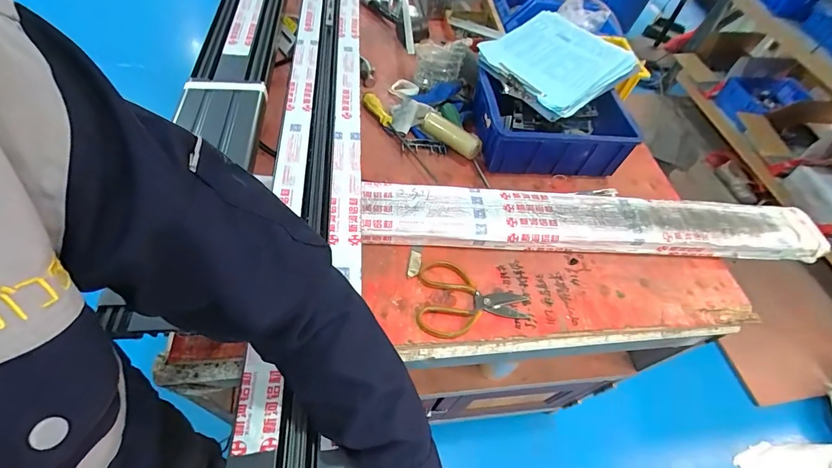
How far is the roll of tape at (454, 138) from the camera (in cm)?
77.8
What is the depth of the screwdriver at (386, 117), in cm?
80.5
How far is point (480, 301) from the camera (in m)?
0.589
